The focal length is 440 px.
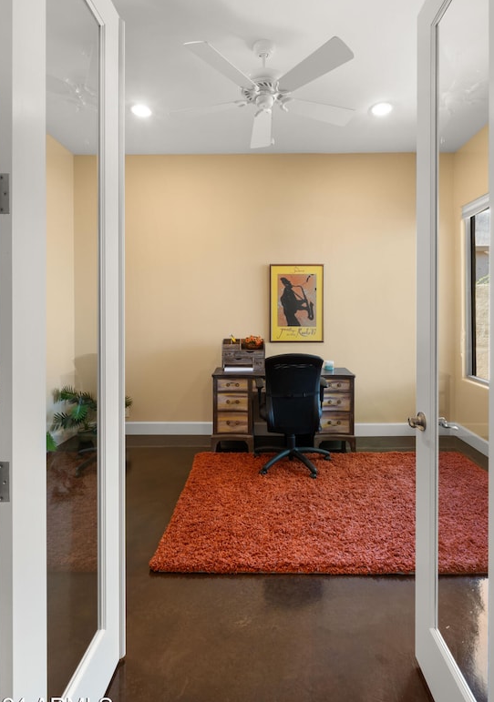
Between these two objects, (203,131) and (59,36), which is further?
(203,131)

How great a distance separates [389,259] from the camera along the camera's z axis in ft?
14.9

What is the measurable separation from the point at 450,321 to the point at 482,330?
0.19 metres

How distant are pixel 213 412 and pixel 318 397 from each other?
1.12 meters

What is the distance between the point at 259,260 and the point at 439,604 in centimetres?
371

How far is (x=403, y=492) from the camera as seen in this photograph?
10.3ft

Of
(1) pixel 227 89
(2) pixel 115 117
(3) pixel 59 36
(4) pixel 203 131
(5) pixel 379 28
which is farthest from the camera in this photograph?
(4) pixel 203 131

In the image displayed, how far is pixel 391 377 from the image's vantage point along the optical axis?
4.63 m

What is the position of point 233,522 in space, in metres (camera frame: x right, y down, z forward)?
(-0.08, 1.03, 2.72)

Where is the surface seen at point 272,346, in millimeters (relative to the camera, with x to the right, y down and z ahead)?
(272, -56, 4679)

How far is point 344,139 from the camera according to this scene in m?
4.11

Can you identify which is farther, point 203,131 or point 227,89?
point 203,131

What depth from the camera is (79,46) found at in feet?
4.19

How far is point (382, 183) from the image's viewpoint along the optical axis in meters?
4.48

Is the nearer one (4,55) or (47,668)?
(4,55)

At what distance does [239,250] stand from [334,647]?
3676mm

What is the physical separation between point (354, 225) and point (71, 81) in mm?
3751

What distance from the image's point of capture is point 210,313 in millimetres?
4709

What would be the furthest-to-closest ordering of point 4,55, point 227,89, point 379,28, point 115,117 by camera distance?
point 227,89, point 379,28, point 115,117, point 4,55

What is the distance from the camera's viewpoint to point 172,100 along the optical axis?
3.33m

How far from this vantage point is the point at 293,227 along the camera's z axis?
4592 mm

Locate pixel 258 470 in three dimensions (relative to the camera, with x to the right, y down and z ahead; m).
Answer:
(0.10, 0.97, 3.63)

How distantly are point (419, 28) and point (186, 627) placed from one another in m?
2.45
